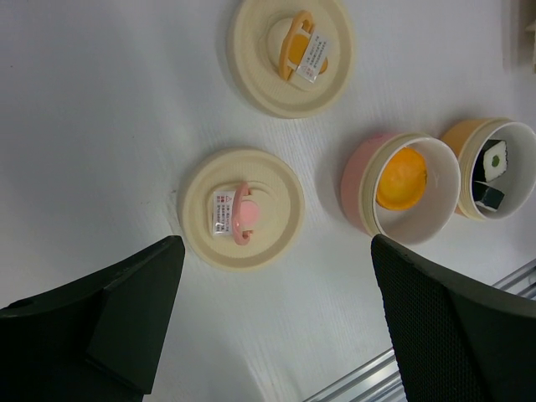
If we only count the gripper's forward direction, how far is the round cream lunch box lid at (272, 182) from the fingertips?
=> 13.1 cm from the fingertips.
